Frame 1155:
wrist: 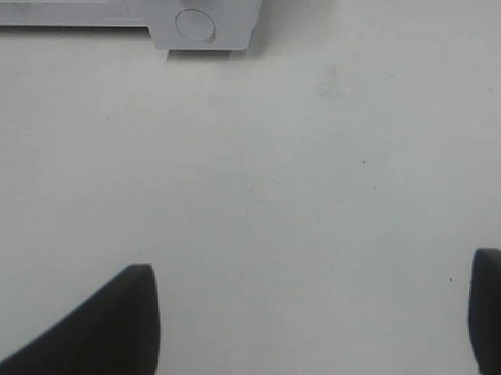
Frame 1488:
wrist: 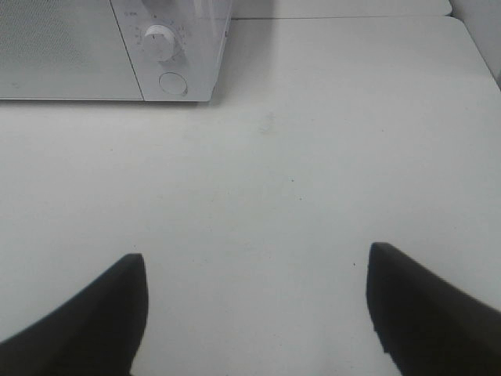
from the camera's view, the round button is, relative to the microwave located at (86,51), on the right.
